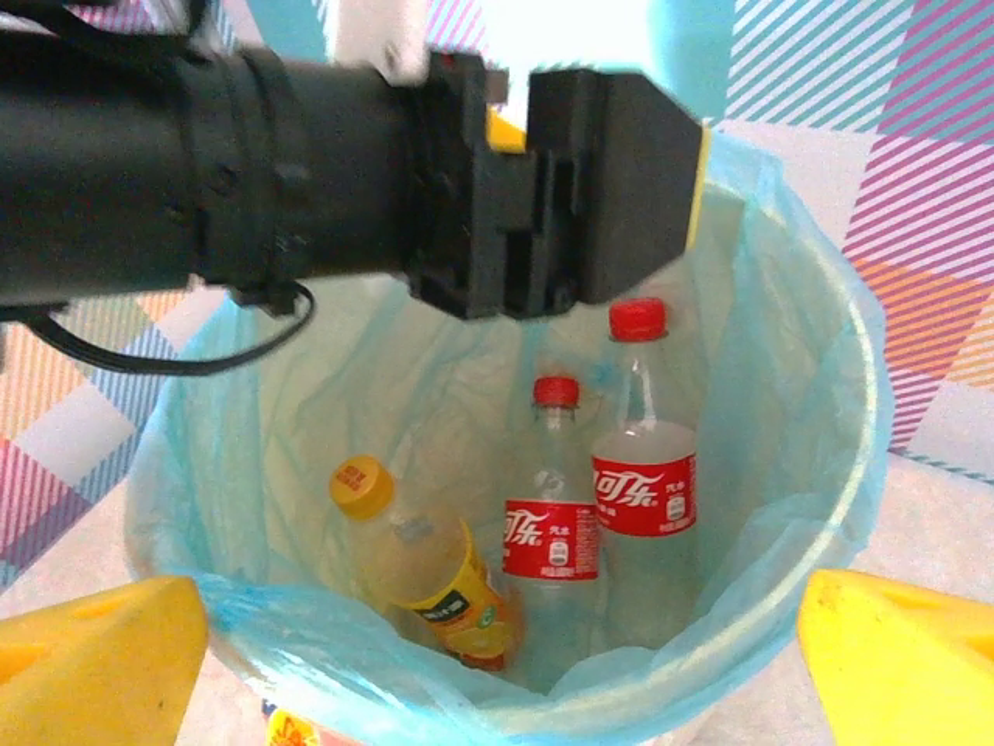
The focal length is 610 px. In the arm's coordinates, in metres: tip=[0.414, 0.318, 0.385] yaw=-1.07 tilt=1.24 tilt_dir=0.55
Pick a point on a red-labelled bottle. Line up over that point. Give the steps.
Red-labelled bottle: at (643, 457)
Going straight down, the gripper lands at: (544, 726)
Gap right in the picture ≈ 0.052 m
Gap up in the picture ≈ 0.163 m
Picture right, in the arm's axes = (cos(yaw), sin(yaw)) = (cos(-1.07), sin(-1.07)) = (0.480, -0.877)
Picture up, in the arm's axes = (-sin(yaw), cos(yaw)) = (0.877, 0.480)
Move = gap right × picture right + gap up × picture up = 0.052 × (0.480, -0.877) + 0.163 × (0.877, 0.480) = (0.168, 0.033) m
New position = tip + move = (0.414, 0.318) + (0.168, 0.033) = (0.582, 0.351) m
Length of the move = √(0.168² + 0.033²) = 0.171 m
Lined up before moving (within 0.02 m)? 0.171 ≥ 0.02, so no
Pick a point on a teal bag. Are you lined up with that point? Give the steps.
Teal bag: at (774, 342)
Going straight down, the gripper lands at: (544, 726)
Gap right in the picture ≈ 0.099 m
Gap up in the picture ≈ 0.141 m
Picture right, in the arm's axes = (cos(yaw), sin(yaw)) = (cos(-1.07), sin(-1.07)) = (0.480, -0.877)
Picture up, in the arm's axes = (-sin(yaw), cos(yaw)) = (0.877, 0.480)
Move = gap right × picture right + gap up × picture up = 0.099 × (0.480, -0.877) + 0.141 × (0.877, 0.480) = (0.171, -0.019) m
New position = tip + move = (0.414, 0.318) + (0.171, -0.019) = (0.585, 0.299) m
Length of the move = √(0.171² + (-0.019)²) = 0.172 m
Lined up (within 0.02 m)? 0.172 ≥ 0.02, so no
